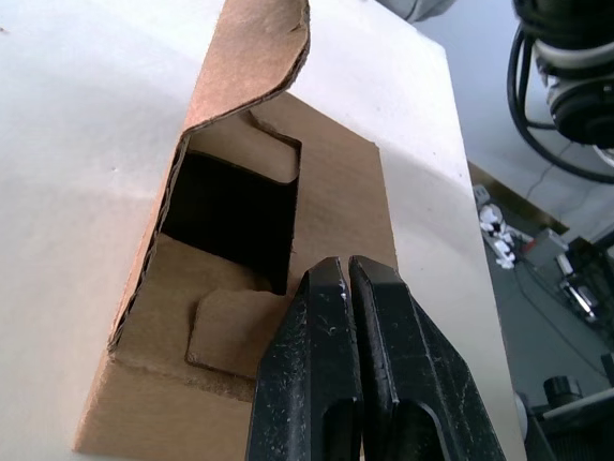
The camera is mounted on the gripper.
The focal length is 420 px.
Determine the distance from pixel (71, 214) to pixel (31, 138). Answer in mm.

40mm

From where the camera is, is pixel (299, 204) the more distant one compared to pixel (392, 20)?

No

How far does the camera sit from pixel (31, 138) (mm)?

168mm

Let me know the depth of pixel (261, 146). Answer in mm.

129mm

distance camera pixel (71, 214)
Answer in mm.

156mm

